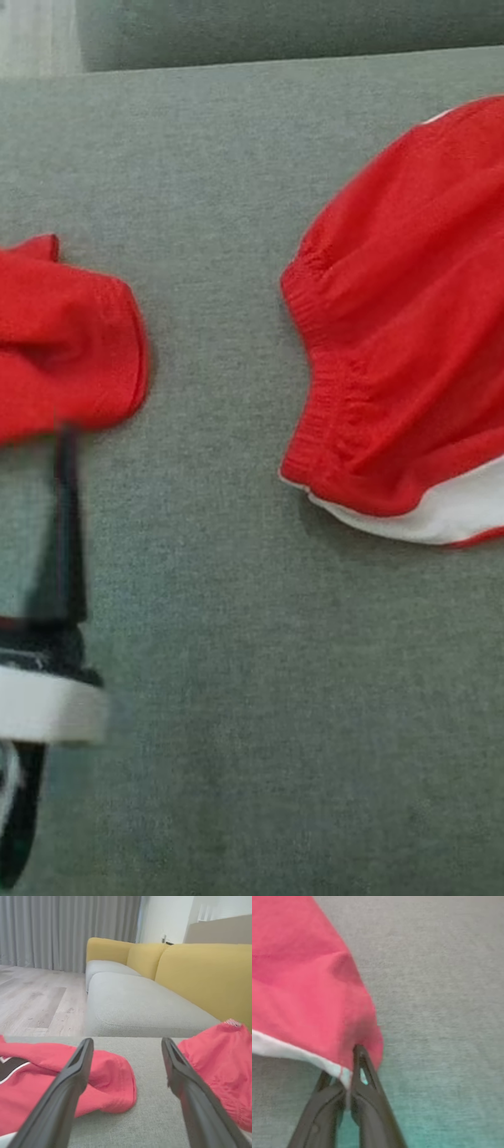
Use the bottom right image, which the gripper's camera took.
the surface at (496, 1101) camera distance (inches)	4.9
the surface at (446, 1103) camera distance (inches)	4.7
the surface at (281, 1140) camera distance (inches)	3.9
